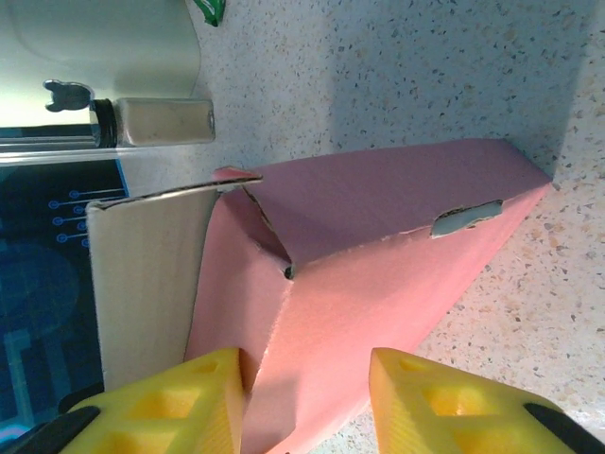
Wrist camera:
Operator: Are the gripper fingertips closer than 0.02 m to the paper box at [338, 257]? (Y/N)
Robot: N
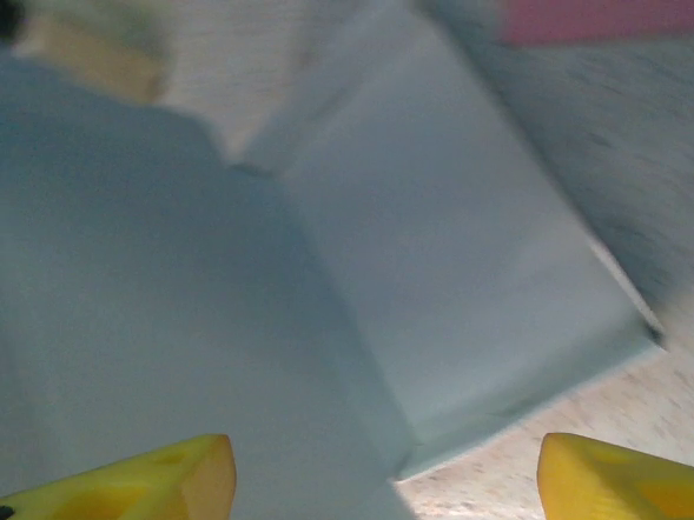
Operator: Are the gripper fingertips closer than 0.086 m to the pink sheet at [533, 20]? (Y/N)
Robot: N
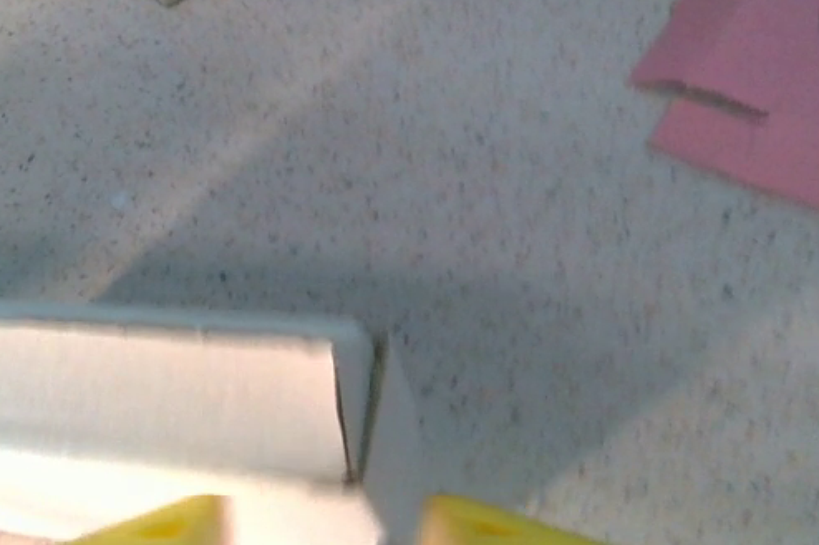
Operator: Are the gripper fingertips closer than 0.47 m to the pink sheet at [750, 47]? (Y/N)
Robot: Y
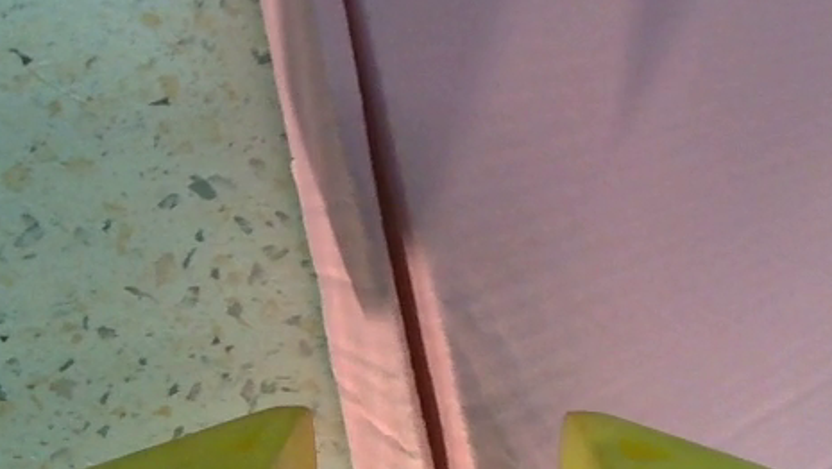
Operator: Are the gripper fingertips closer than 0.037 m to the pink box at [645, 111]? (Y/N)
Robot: N
